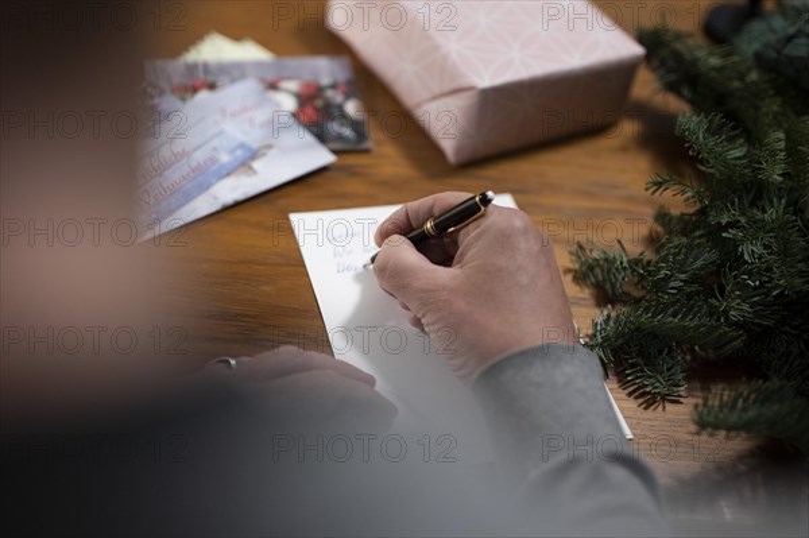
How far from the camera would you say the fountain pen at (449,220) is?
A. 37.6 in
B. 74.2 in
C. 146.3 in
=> A. 37.6 in
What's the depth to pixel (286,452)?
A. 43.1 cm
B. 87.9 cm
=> B. 87.9 cm
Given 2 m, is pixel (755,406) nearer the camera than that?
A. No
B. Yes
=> B. Yes
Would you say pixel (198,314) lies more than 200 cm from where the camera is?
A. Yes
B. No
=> B. No
